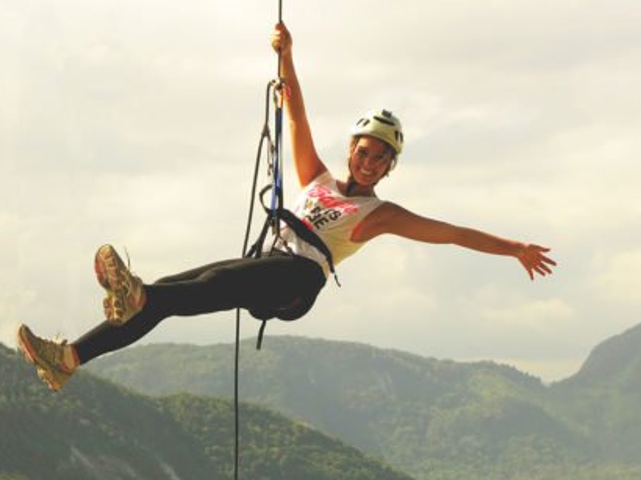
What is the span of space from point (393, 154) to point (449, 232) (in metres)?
0.52

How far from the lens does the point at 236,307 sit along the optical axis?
704 centimetres

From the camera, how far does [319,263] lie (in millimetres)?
7332

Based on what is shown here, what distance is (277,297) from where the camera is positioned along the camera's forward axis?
7.13 m

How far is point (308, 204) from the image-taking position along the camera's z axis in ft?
24.5

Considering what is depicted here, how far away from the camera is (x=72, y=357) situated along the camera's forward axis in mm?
6543

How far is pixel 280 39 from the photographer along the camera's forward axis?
7705 mm

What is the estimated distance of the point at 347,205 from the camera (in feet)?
24.1

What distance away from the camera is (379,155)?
291 inches

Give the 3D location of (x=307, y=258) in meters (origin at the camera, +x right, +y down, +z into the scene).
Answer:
(-0.07, 0.09, 7.26)

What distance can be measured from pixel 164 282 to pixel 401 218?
132 centimetres

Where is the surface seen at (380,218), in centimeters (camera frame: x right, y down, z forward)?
(30, -11, 733)

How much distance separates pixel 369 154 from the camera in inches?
290

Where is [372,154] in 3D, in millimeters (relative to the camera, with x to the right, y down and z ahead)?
(267, -439, 7380)
